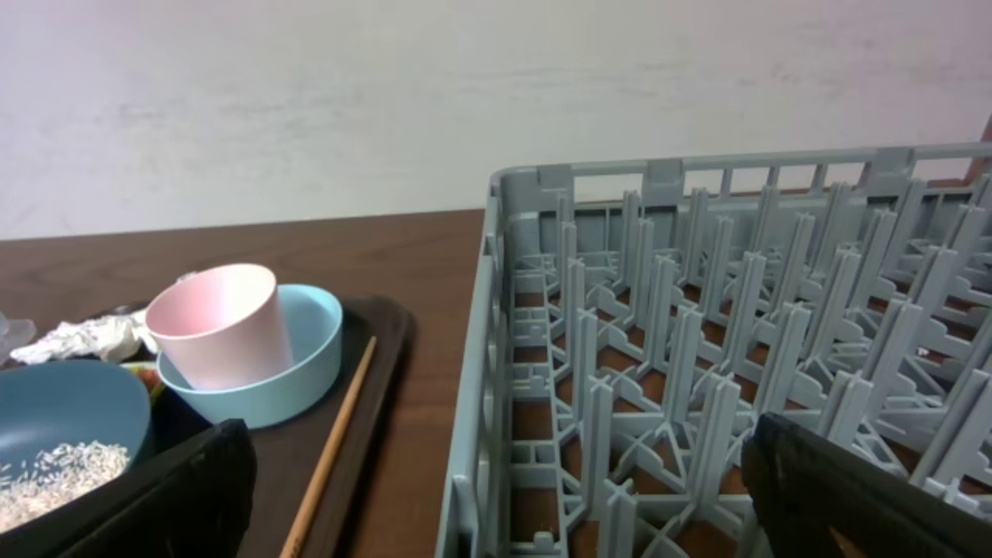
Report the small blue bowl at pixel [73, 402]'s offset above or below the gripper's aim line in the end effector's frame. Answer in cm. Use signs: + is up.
-13.5
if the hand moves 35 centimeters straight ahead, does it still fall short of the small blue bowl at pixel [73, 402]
no
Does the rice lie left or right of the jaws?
left
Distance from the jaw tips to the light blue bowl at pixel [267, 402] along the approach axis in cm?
17.6
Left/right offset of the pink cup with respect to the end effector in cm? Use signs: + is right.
-15.0
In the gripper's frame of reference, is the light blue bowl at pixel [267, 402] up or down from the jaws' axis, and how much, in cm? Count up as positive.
-12.8
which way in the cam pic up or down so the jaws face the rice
down
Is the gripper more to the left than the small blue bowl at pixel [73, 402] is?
no
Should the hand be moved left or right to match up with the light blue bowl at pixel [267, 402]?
left
